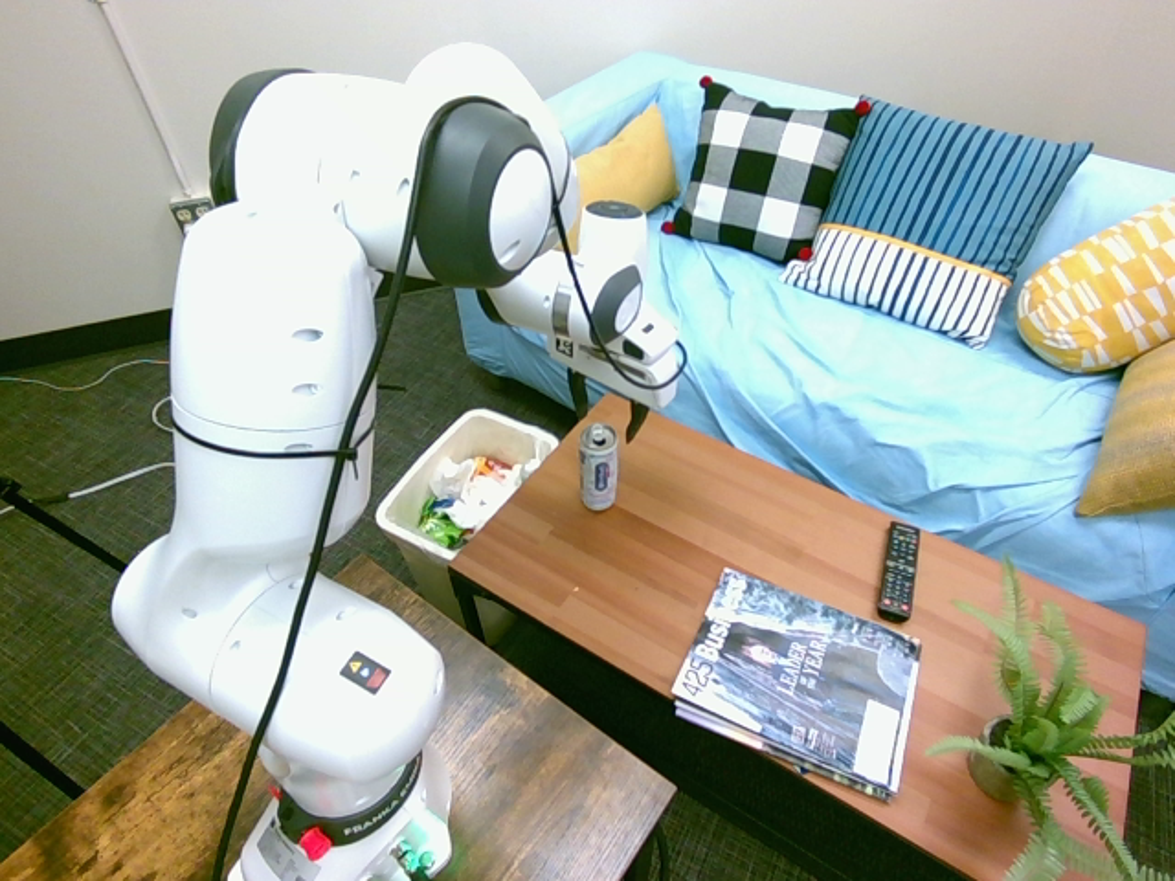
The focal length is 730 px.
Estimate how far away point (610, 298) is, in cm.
78.5
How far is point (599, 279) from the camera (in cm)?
78.5
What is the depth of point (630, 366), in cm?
94.8
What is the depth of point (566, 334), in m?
0.816
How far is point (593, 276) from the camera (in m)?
0.787
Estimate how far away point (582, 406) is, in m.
1.074
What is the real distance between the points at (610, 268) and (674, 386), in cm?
21.6
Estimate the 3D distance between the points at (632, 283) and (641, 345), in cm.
10.7
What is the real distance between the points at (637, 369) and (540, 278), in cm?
20.5
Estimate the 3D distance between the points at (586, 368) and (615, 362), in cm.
5.6
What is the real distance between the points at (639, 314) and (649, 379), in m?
0.083
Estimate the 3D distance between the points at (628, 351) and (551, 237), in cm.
32.8
